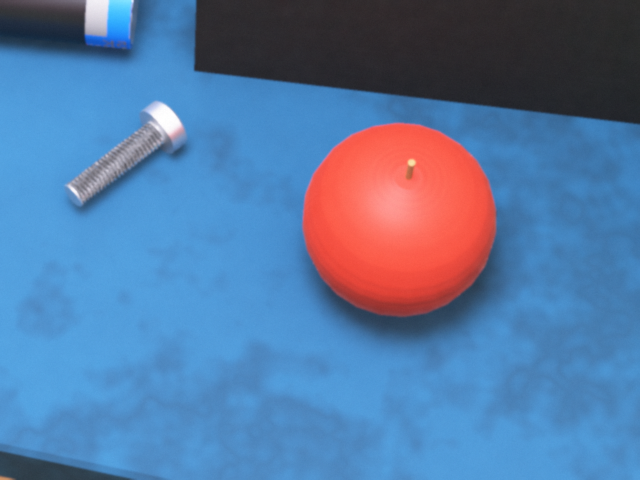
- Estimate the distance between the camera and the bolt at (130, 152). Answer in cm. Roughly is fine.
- 77 centimeters
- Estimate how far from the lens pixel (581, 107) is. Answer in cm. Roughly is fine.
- 80 centimeters
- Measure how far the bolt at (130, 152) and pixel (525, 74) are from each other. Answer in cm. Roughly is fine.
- 15 centimeters
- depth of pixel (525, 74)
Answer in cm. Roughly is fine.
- 78 centimeters
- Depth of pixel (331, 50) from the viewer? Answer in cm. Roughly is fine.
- 78 centimeters
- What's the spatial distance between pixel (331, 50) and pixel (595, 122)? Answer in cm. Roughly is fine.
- 11 centimeters
